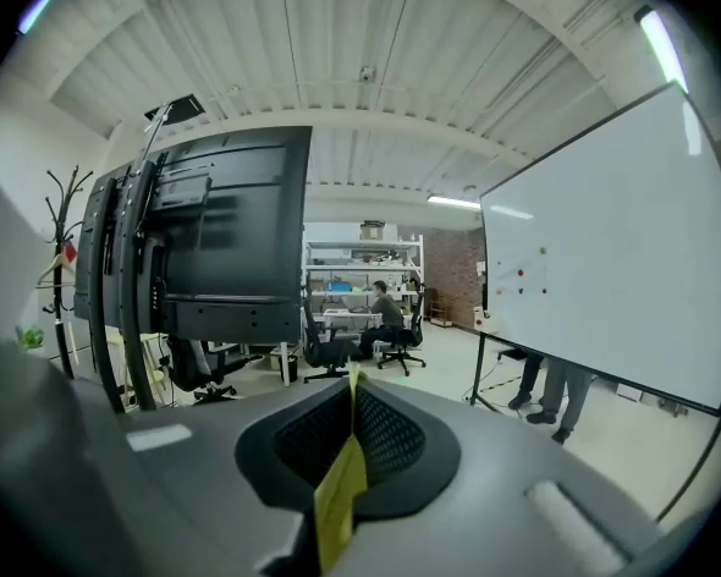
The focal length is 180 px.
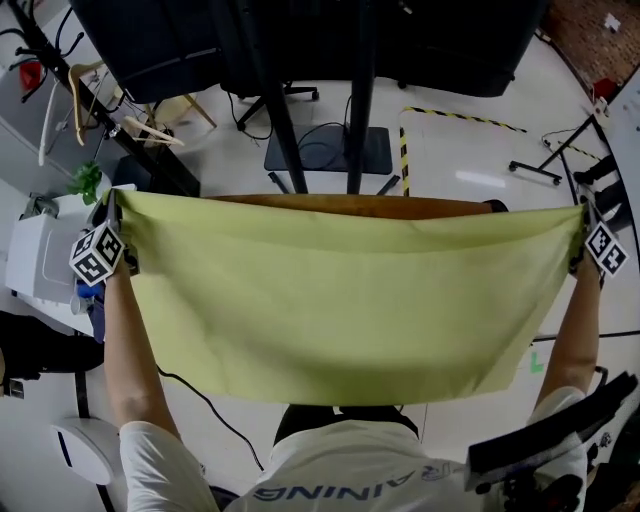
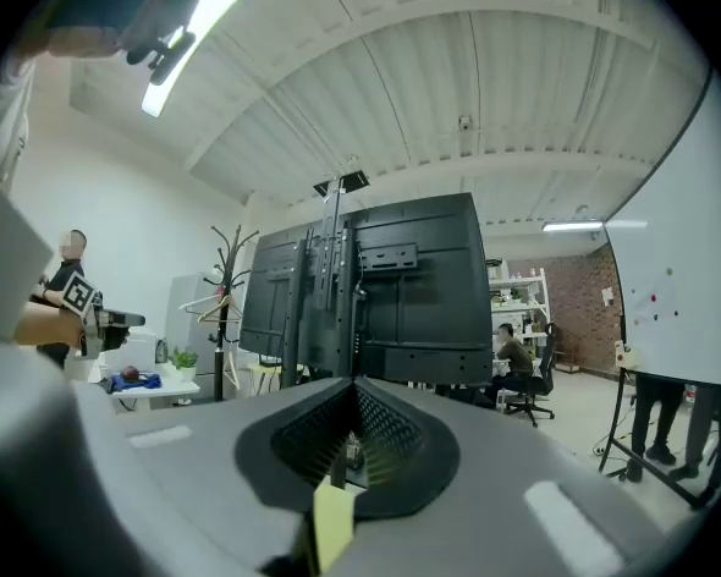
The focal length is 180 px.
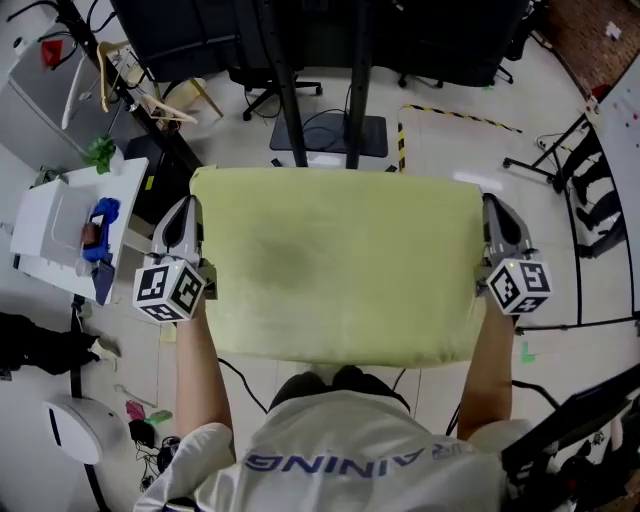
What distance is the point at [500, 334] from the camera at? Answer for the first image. I'd say 0.87 meters.
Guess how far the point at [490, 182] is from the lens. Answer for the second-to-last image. The camera is 1.87 meters from the point at [490, 182].
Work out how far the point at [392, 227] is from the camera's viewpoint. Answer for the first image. Roughly 3.88 meters from the viewpoint.
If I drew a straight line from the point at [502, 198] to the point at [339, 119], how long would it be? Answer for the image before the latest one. Looks like 2.33 meters.
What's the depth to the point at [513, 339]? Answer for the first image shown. Looks like 0.78 meters.
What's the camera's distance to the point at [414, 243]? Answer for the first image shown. Looks like 2.88 meters.
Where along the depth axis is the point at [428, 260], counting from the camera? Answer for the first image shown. Somewhere near 5.57 meters.
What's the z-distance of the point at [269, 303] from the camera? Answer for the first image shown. I'd estimate 0.44 meters.
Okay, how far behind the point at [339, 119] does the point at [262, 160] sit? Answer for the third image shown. Looks like 0.42 meters.
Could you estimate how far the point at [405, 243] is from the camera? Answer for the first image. I'd estimate 2.87 meters.
